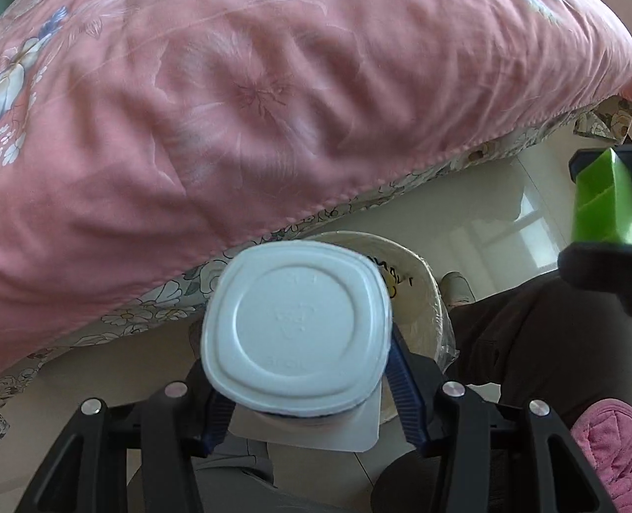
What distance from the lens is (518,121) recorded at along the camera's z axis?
0.918ft

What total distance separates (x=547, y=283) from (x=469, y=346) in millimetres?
185

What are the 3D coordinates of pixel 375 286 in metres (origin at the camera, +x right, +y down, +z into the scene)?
(0.015, 0.007, 0.074)

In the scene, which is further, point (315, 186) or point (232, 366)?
point (315, 186)

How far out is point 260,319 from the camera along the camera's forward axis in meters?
0.071

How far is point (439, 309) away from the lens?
0.345 metres

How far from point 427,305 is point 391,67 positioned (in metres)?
0.285

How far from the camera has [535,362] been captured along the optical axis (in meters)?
0.243

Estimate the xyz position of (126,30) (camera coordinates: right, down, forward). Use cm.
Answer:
(-14.0, -16.6, 14.2)

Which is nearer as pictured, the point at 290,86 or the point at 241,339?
the point at 241,339

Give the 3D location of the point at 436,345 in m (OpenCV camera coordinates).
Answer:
(0.146, 0.108, 0.335)

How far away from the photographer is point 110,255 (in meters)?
0.187

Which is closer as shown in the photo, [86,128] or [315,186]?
[86,128]

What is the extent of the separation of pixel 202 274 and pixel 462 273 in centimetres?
58.2

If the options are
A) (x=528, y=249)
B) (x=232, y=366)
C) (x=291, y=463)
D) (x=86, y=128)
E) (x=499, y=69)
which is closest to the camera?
(x=232, y=366)

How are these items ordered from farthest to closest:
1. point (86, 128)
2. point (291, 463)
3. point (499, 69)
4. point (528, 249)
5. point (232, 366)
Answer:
point (528, 249), point (291, 463), point (499, 69), point (86, 128), point (232, 366)

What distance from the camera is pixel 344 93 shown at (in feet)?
0.605

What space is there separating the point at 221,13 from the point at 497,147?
38.4 centimetres

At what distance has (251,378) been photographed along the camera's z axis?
0.062m

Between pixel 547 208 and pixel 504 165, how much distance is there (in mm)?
186

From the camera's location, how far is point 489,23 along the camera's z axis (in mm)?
172

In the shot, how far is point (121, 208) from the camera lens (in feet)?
0.541

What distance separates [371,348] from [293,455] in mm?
660
